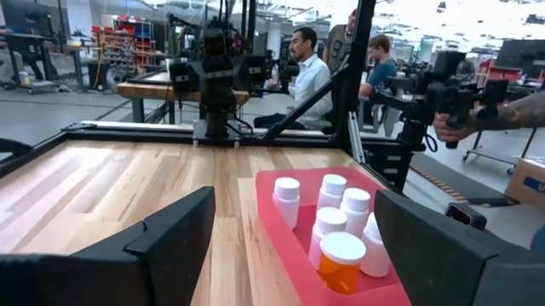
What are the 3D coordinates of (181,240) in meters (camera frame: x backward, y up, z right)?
(-0.077, -0.024, -0.026)

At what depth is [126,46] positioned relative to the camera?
4054 millimetres

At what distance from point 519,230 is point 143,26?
4.959 metres

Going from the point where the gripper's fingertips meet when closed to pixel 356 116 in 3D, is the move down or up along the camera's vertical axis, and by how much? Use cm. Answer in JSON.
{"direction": "up", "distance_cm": 13.0}

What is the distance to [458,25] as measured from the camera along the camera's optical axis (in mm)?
3905

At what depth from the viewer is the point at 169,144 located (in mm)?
714

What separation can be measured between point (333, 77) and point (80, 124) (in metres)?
0.698

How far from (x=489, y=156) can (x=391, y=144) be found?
150.42 inches

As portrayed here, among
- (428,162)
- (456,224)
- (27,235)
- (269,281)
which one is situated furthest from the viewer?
(428,162)

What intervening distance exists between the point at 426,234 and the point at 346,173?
41.2 centimetres

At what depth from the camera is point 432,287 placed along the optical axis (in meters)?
0.075

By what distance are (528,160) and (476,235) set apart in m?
3.857

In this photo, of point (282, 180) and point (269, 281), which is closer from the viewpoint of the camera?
point (269, 281)

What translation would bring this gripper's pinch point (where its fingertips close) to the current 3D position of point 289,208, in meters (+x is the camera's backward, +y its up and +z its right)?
(-0.289, -0.058, 0.011)

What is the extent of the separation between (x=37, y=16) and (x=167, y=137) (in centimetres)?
505.3

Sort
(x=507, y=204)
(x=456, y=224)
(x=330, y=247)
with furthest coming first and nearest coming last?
1. (x=507, y=204)
2. (x=330, y=247)
3. (x=456, y=224)

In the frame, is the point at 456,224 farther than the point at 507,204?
No

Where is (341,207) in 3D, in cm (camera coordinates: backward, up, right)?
(-39.7, -7.5, 9.6)

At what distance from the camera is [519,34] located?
3.647m

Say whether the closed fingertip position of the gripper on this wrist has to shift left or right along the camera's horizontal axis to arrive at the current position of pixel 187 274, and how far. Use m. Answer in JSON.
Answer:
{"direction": "left", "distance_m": 0.036}

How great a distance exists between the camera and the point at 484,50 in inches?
150.94

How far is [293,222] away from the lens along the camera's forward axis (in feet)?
1.356

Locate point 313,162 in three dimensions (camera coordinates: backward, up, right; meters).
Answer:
(-0.693, -0.018, 0.098)

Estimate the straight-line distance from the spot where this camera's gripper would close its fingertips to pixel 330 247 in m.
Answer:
0.196

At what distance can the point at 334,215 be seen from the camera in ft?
1.100

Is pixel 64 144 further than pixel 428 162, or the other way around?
pixel 428 162

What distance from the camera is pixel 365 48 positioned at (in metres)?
0.726
